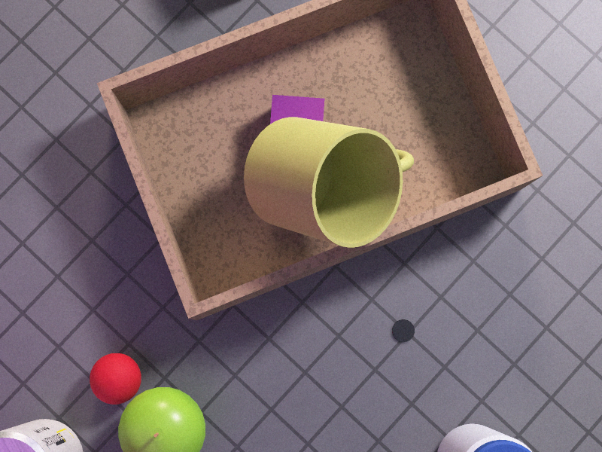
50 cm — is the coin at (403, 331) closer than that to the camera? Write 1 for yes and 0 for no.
0
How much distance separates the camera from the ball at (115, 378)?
Roughly 79.3 cm from the viewpoint.
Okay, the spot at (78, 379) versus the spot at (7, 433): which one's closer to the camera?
Looks like the spot at (7, 433).
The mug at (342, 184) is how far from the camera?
Looks like 80.7 cm.
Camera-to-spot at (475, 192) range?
The camera is 78.1 cm from the spot at (475, 192).
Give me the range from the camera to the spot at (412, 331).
Approximately 84.0 cm.
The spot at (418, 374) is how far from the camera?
It's 83.8 cm away.
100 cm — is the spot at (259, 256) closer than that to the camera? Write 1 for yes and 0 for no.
1
